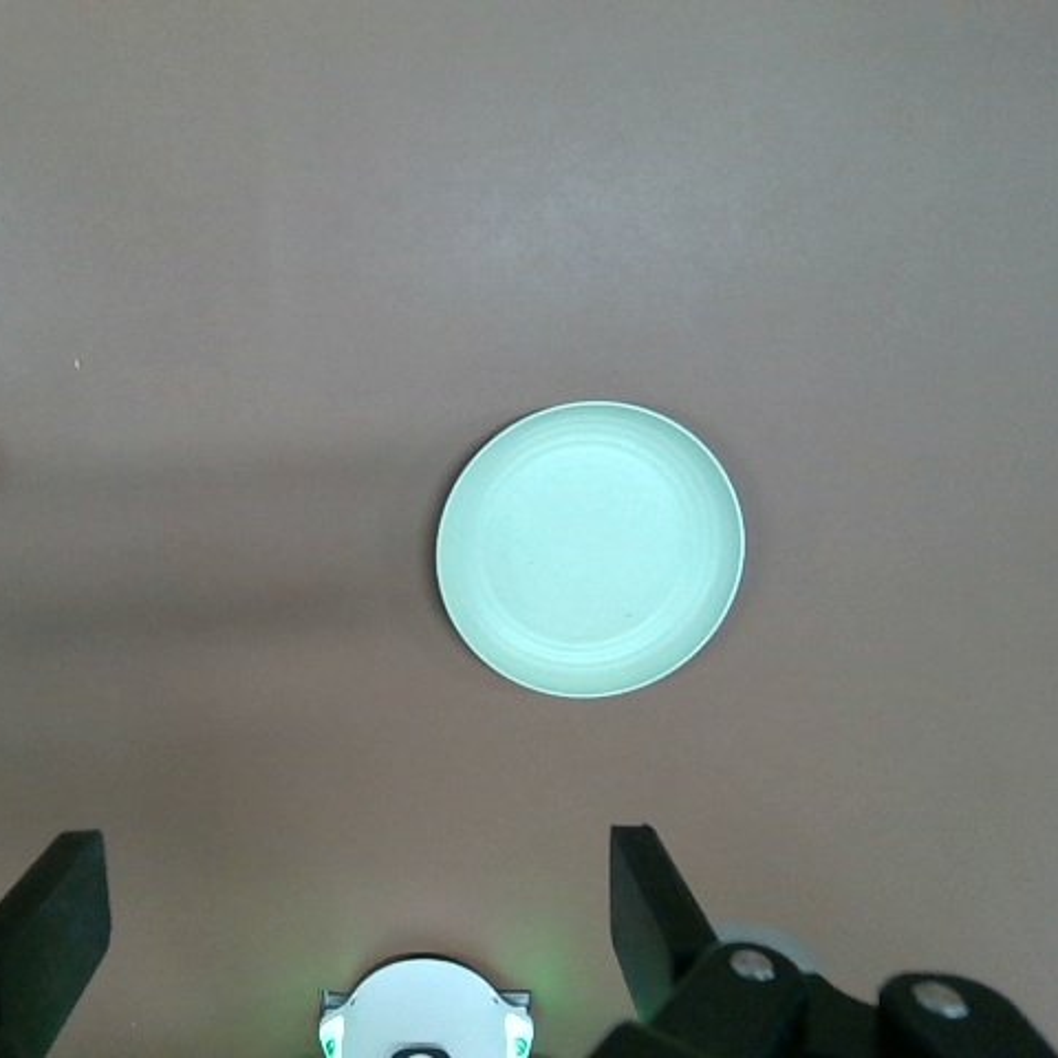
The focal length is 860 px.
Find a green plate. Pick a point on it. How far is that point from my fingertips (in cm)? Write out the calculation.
Where the fingertips would meet: pixel (359, 843), depth ≈ 16.4 cm
Green plate: pixel (589, 552), depth ≈ 64.4 cm
Ahead = object depth - fingertip depth = 64.4 - 16.4 = 48.0 cm
Right of the fingertips ≈ 14.2 cm
Down from the fingertips ≈ -4.5 cm
Distance = √(ahead² + right² + down²) = √(48.0² + 14.2² + (-4.5)²) = 50.3 cm
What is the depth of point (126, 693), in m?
0.688
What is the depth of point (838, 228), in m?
0.588
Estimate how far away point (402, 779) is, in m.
0.700
